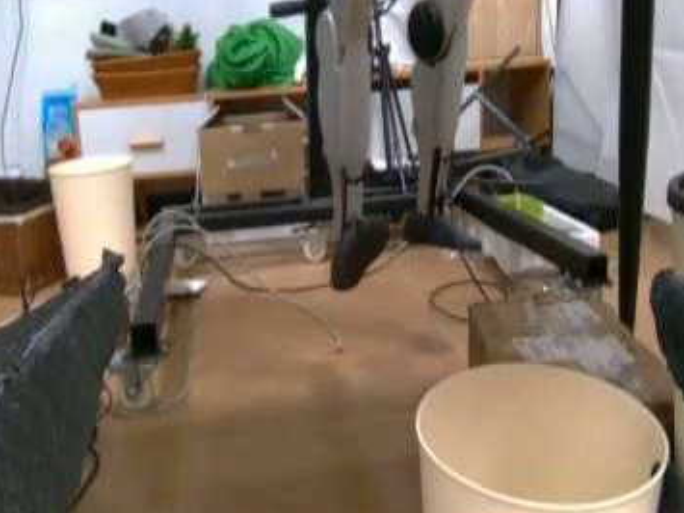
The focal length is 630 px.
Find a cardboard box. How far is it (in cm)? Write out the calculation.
Location: (253, 141)
Opposite edges: (199, 151), (305, 146)
Span in the image = sqrt((305 - 199)^2 + (151 - 146)^2) = 106 px
Physical span ≈ 35.3 cm
Depth = focal length * physical span / span in the image = 630 * 35.3 / 106 = 209.8 cm
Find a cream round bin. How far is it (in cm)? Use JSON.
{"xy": [544, 463], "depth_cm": 67.8}
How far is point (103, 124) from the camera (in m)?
2.182
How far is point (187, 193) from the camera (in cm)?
238.3
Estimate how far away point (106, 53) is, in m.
2.200
